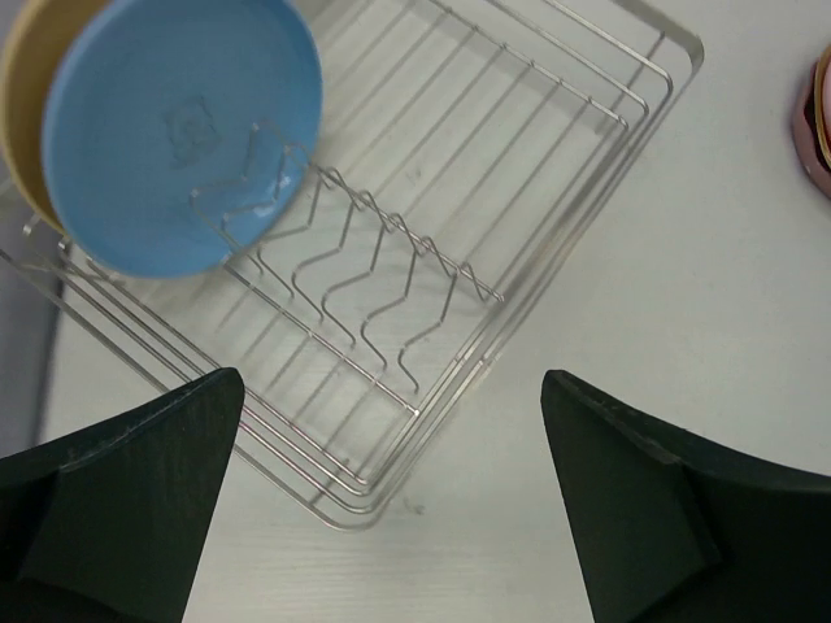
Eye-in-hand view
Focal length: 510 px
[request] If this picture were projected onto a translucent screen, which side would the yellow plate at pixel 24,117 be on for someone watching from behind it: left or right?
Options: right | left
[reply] right
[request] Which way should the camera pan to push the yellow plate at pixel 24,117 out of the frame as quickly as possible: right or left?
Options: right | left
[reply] right
